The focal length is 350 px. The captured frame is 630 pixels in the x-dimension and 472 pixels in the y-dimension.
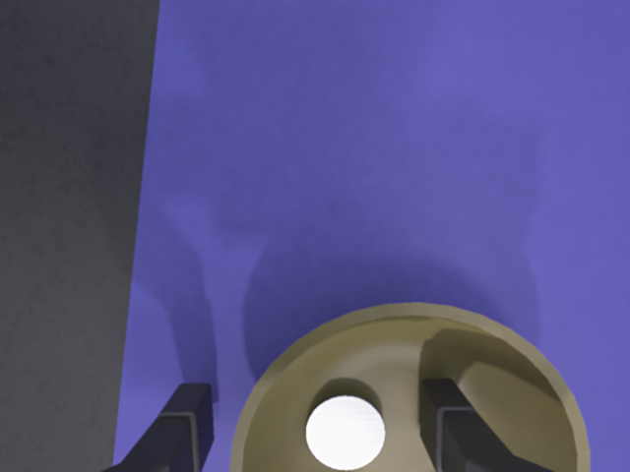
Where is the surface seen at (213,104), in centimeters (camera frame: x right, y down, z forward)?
(-3.0, -3.9, 10.3)

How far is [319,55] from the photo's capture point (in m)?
0.101

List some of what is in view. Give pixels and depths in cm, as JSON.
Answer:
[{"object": "bowl", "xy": [393, 386], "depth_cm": 10.7}, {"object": "coin", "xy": [345, 431], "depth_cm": 10.4}]

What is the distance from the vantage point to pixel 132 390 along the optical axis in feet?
0.369

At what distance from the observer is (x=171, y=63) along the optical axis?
0.102 metres

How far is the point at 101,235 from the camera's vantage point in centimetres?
10.8

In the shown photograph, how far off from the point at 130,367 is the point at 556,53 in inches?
6.26

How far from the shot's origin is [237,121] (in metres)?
0.103

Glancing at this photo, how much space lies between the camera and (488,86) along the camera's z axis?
101 millimetres

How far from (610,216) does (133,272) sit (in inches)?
5.73

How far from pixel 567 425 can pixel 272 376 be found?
0.072m

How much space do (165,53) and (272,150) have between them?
0.136 feet

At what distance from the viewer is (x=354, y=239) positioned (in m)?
0.106

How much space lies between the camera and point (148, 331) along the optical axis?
11.0 cm

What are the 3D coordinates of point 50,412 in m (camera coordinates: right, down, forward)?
(-0.086, 0.058, 0.114)
